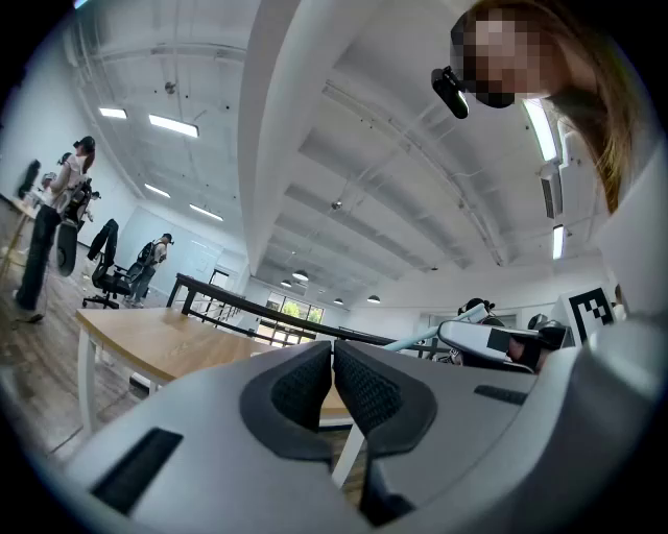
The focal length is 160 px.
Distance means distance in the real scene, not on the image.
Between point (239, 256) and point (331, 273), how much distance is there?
441.9cm

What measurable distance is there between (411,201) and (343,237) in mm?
2711

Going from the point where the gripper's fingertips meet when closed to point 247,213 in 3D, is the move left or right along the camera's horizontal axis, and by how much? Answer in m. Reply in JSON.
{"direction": "left", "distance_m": 1.352}

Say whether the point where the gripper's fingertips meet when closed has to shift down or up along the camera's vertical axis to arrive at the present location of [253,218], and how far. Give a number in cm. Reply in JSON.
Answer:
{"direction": "up", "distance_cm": 82.6}

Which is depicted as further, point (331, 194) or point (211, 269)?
point (211, 269)

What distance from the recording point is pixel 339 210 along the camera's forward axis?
14.063 ft

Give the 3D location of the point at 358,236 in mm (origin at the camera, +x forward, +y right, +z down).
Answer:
(5237, 833, -1003)

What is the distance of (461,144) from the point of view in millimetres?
1627

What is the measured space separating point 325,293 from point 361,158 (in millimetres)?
6565

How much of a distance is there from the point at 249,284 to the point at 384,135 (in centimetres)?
754.5

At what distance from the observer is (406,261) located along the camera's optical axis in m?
5.410

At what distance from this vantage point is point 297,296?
7.611 m

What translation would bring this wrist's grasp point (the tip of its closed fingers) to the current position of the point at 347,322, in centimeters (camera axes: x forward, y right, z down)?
(776.0, 67.4, 290.5)

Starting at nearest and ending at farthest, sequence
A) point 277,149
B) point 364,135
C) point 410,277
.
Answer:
point 277,149, point 364,135, point 410,277

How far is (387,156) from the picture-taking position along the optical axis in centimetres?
246.6

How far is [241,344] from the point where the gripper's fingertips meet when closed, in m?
1.122

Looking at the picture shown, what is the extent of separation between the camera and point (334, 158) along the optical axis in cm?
277.9

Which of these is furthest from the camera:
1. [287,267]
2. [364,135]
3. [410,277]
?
[287,267]

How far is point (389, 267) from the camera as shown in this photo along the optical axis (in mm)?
6742

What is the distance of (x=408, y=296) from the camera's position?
6336 millimetres

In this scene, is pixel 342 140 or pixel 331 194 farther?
pixel 331 194

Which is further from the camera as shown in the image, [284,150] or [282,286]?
[282,286]

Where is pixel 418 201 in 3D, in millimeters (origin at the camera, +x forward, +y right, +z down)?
(3196, 1911, -1458)

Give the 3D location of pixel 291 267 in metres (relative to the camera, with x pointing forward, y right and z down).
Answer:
(7.848, -2.138, 0.088)

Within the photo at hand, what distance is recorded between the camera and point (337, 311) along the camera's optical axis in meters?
7.925

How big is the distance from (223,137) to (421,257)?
22.428 feet

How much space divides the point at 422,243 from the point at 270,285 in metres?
6.673
